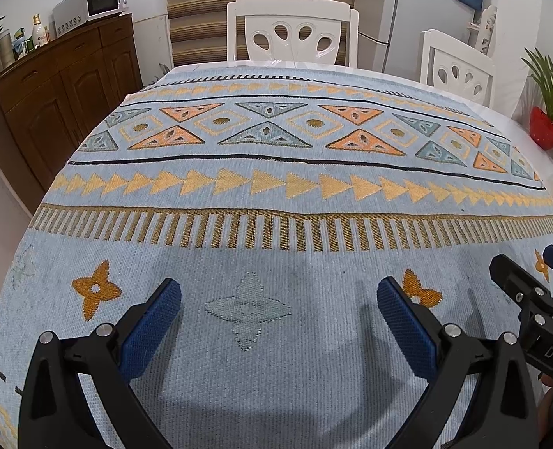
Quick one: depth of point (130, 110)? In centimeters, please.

26.3 centimeters

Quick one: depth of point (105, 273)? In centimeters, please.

12.8 centimeters

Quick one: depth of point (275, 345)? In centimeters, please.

11.3 centimeters

